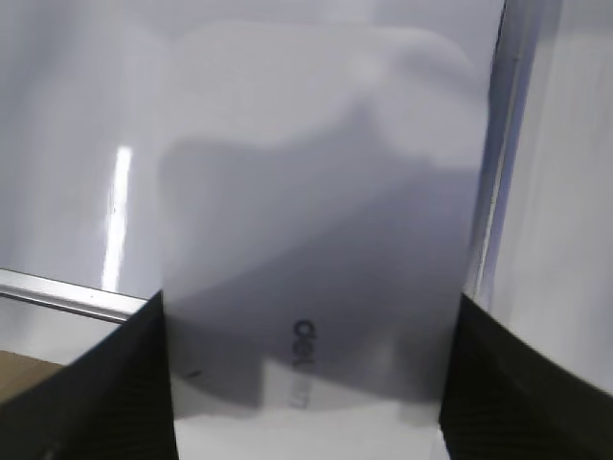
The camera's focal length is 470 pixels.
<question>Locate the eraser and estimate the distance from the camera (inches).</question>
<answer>x=316, y=241, 3.6 inches</answer>
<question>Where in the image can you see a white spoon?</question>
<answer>White spoon not found</answer>
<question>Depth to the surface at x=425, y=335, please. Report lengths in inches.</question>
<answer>3.8 inches</answer>
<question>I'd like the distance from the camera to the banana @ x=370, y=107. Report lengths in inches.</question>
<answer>No banana in this image</answer>
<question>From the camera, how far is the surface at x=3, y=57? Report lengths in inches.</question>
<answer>12.4 inches</answer>
